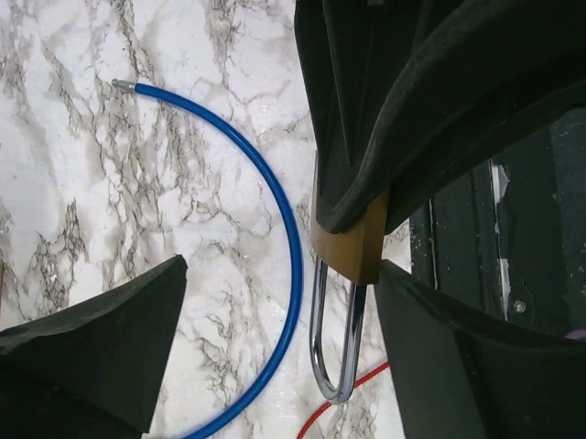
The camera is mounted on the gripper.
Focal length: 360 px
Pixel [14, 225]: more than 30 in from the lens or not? No
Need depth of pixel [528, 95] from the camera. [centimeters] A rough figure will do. Approx. 7 cm
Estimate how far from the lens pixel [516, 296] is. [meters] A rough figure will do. Approx. 0.36 m
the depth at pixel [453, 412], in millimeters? Approx. 78 mm
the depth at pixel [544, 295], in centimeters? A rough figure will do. Approx. 36 cm
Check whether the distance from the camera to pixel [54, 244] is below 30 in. Yes
